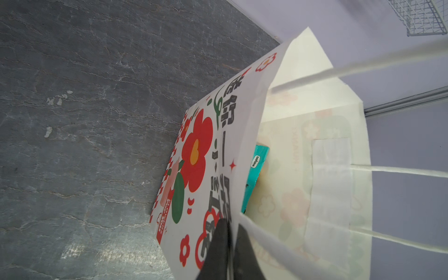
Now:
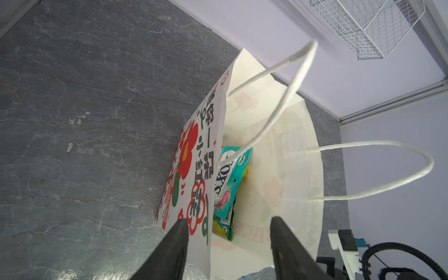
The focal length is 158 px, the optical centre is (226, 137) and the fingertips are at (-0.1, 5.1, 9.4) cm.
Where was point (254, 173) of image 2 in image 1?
[270, 179]
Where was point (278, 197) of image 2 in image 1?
[302, 215]
